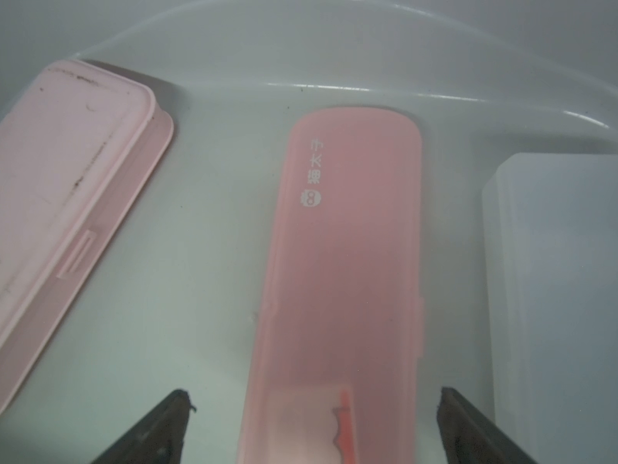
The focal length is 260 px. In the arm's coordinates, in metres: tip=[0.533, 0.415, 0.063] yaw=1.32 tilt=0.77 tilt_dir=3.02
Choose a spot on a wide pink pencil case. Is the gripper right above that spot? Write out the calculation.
Wide pink pencil case: pixel (50, 202)
Where the gripper would land: (325, 376)
Offset right in the image ≈ -0.148 m
Offset up in the image ≈ 0.081 m
Image right, in the arm's axes = (cos(yaw), sin(yaw)) = (cos(1.32), sin(1.32)) = (0.248, 0.969)
Image up, in the arm's axes = (-sin(yaw), cos(yaw)) = (-0.969, 0.248)
Move = offset right × image right + offset up × image up = -0.148 × (0.248, 0.969) + 0.081 × (-0.969, 0.248) = (-0.115, -0.123) m
Goal = tip + move = (0.533, 0.415) + (-0.115, -0.123) = (0.418, 0.292) m
Distance to move = √((-0.115)² + (-0.123)²) = 0.168 m
Lined up (within 0.02 m)? 0.168 ≥ 0.02, so no
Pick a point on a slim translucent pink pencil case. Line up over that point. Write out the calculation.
Slim translucent pink pencil case: pixel (349, 240)
Where the gripper would land: (325, 376)
Offset right in the image ≈ 0.014 m
Offset up in the image ≈ 0.062 m
Image right, in the arm's axes = (cos(yaw), sin(yaw)) = (cos(1.32), sin(1.32)) = (0.248, 0.969)
Image up, in the arm's axes = (-sin(yaw), cos(yaw)) = (-0.969, 0.248)
Move = offset right × image right + offset up × image up = 0.014 × (0.248, 0.969) + 0.062 × (-0.969, 0.248) = (-0.057, 0.029) m
Goal = tip + move = (0.533, 0.415) + (-0.057, 0.029) = (0.476, 0.444) m
Distance to move = √((-0.057)² + 0.029²) = 0.064 m
Lined up already (within 0.02 m)? 0.064 ≥ 0.02, so no
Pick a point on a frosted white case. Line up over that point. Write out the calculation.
Frosted white case: pixel (583, 281)
Where the gripper would land: (325, 376)
Offset right in the image ≈ 0.122 m
Offset up in the image ≈ 0.041 m
Image right, in the arm's axes = (cos(yaw), sin(yaw)) = (cos(1.32), sin(1.32)) = (0.248, 0.969)
Image up, in the arm's axes = (-sin(yaw), cos(yaw)) = (-0.969, 0.248)
Move = offset right × image right + offset up × image up = 0.122 × (0.248, 0.969) + 0.041 × (-0.969, 0.248) = (-0.009, 0.128) m
Goal = tip + move = (0.533, 0.415) + (-0.009, 0.128) = (0.524, 0.543) m
Distance to move = √((-0.009)² + 0.128²) = 0.128 m
Lined up already (within 0.02 m)? 0.128 ≥ 0.02, so no
